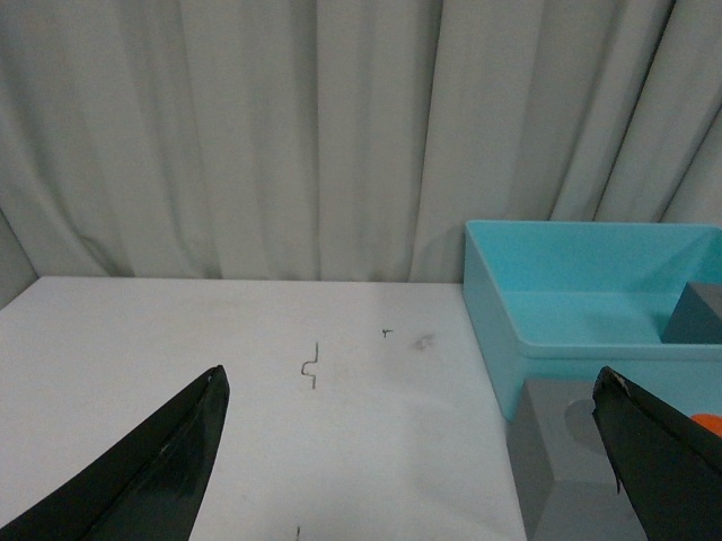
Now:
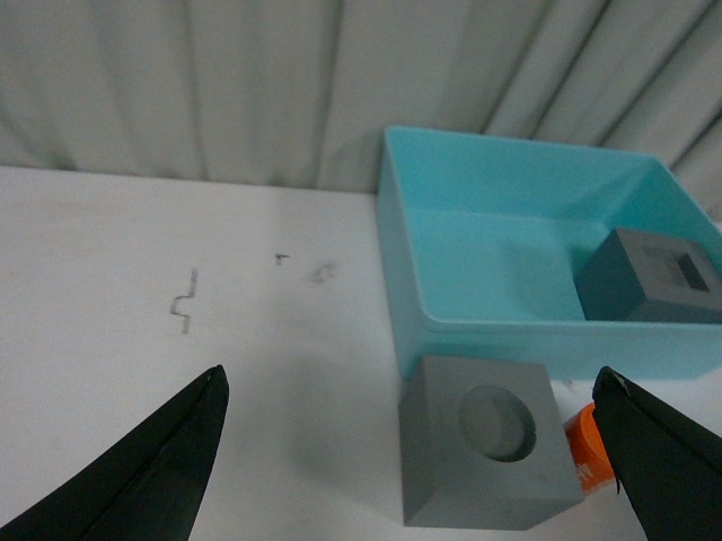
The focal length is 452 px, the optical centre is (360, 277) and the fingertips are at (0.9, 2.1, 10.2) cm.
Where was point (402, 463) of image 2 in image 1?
[517, 491]
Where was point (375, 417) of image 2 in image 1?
[486, 454]
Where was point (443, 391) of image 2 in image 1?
[548, 405]
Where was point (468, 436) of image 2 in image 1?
[577, 438]
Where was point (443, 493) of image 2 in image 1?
[561, 490]
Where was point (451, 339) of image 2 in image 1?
[549, 367]
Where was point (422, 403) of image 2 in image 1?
[530, 417]
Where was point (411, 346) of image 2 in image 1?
[512, 381]
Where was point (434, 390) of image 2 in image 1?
[540, 404]
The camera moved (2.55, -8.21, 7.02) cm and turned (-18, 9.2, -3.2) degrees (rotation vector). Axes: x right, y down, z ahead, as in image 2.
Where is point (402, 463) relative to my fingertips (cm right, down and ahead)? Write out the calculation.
Same point in image 1: (517, 491)
Lens distortion: small
With the camera's turn undone = (517, 491) rotated by (18, -9.2, 3.2) degrees = (422, 336)
Parallax in y = 336 - 463 = -127 px
Pixels from centre = 336 - 277 = 59 px
Depth = (focal length * move down - pixels from centre * move ahead) / parallax = (452 * (-8.21) - 59 * 7.02) / (-127) = (-3710.92 - 414.18) / (-127) = -4125.1 / (-127) = 32.5 cm
Right of the camera ≈ 3.0 cm
Down from the camera ≈ 13.5 cm
Offset = (right, down, depth) - fingertips = (3.0, 13.5, 32.5) - (0.9, 2.1, 10.2) = (2.1, 11.4, 22.3) cm
Between the fingers? no
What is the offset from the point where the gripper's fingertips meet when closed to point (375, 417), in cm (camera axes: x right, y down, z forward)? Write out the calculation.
Same point in image 1: (486, 454)
Lens distortion: small
With the camera's turn undone = (486, 454) rotated by (18, -9.2, 3.2) degrees = (399, 305)
Parallax in y = 305 - 417 = -112 px
Pixels from centre = 305 - 277 = 28 px
Depth = (focal length * move down - pixels from centre * move ahead) / parallax = (452 * (-8.21) - 28 * 7.02) / (-112) = (-3710.92 - 196.56) / (-112) = -3907.48 / (-112) = 34.9 cm
Right of the camera = (x - centre x) * depth / focal length = (375 - 360) * 34.9 / 452 = 1.2 cm
Down from the camera = (y - centre y) * depth / focal length = (417 - 277) * 34.9 / 452 = 10.8 cm
Offset = (right, down, depth) - fingertips = (1.2, 10.8, 34.9) - (0.9, 2.1, 10.2) = (0.3, 8.7, 24.7) cm
Between the fingers? no
